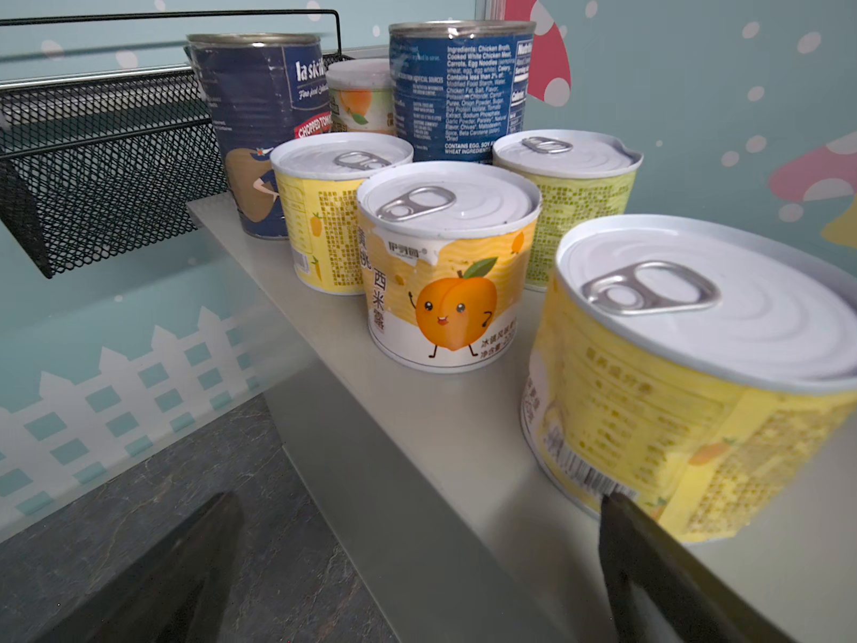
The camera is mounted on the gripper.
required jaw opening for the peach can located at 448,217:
3 inches
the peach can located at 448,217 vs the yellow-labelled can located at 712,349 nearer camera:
the yellow-labelled can
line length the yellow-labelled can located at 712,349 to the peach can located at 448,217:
3 inches
